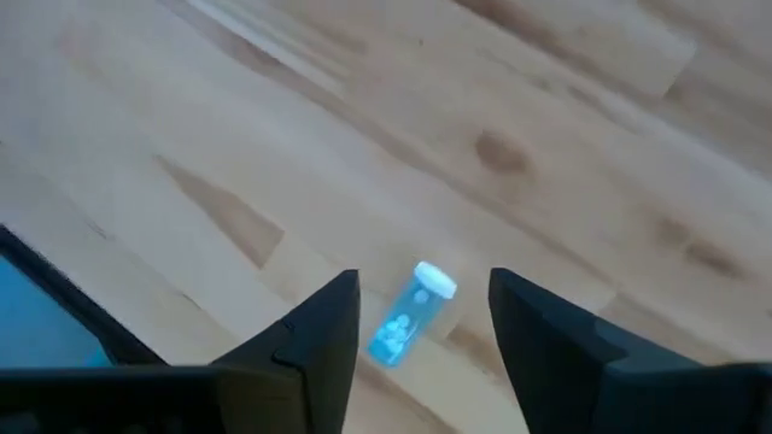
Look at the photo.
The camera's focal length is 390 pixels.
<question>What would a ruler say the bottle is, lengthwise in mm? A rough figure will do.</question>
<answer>70</answer>
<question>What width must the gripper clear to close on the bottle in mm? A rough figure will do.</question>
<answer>25</answer>
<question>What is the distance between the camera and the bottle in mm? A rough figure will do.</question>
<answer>246</answer>
